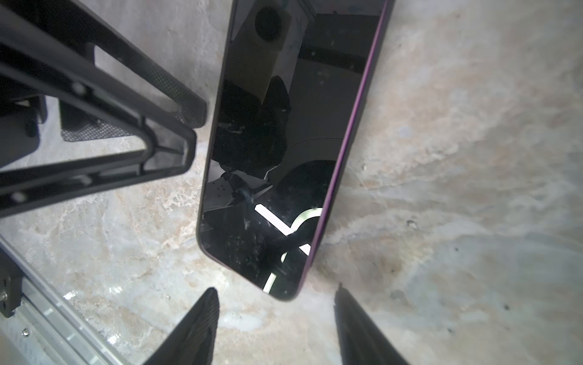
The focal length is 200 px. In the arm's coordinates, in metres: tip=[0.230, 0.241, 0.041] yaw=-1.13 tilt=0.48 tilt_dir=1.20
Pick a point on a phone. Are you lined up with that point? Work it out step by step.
Phone: at (302, 51)
Going straight down, the gripper lands at: (283, 280)
Error right in the image ≈ 0.009 m
Error up in the image ≈ 0.105 m
Image right, in the arm's axes = (cos(yaw), sin(yaw)) = (cos(-1.13), sin(-1.13)) = (0.427, -0.904)
Image up, in the arm's axes = (-sin(yaw), cos(yaw)) = (0.904, 0.427)
Move = error right × image right + error up × image up = 0.009 × (0.427, -0.904) + 0.105 × (0.904, 0.427) = (0.099, 0.037) m
New position = tip + move = (0.230, 0.241) + (0.099, 0.037) = (0.329, 0.278) m
Length of the move = √(0.099² + 0.037²) = 0.106 m
Lined up (within 0.02 m)? 0.106 ≥ 0.02, so no
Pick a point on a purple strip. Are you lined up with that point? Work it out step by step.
Purple strip: at (318, 233)
Going straight down, the gripper lands at: (283, 280)
Error right in the image ≈ 0.018 m
Error up in the image ≈ 0.026 m
Image right, in the arm's axes = (cos(yaw), sin(yaw)) = (cos(-1.13), sin(-1.13)) = (0.427, -0.904)
Image up, in the arm's axes = (-sin(yaw), cos(yaw)) = (0.904, 0.427)
Move = error right × image right + error up × image up = 0.018 × (0.427, -0.904) + 0.026 × (0.904, 0.427) = (0.031, -0.005) m
New position = tip + move = (0.230, 0.241) + (0.031, -0.005) = (0.261, 0.236) m
Length of the move = √(0.031² + (-0.005)²) = 0.031 m
Lined up (within 0.02 m)? 0.031 ≥ 0.02, so no
